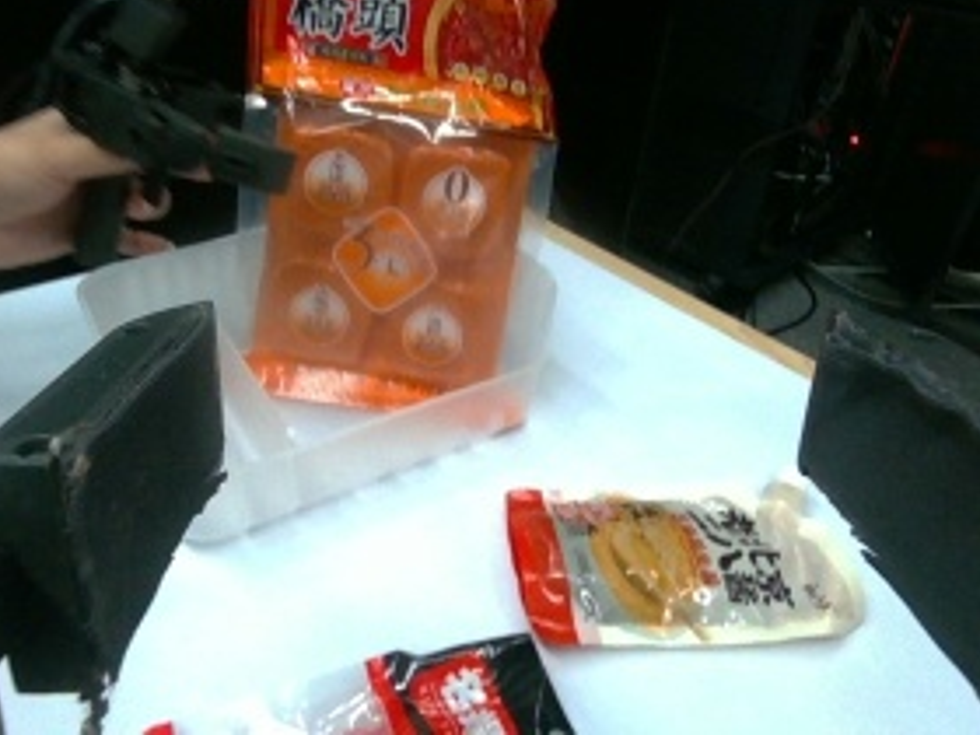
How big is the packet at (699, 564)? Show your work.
Real span: about 16.4 cm
Opposite edges: (517, 572), (849, 559)
Span in the image = sqrt((849 - 517)^2 + (572 - 559)^2) = 332 px
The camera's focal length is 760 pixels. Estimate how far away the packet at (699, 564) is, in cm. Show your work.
Depth = focal length * real span / span in the image = 760 * 16.4 / 332 = 37.5 cm
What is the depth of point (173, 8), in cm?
37.8
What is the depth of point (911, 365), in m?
0.08
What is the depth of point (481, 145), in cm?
41.9
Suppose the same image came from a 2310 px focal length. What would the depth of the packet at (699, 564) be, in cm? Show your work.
Depth = focal length * real span / span in the image = 2310 * 16.4 / 332 = 114.1 cm
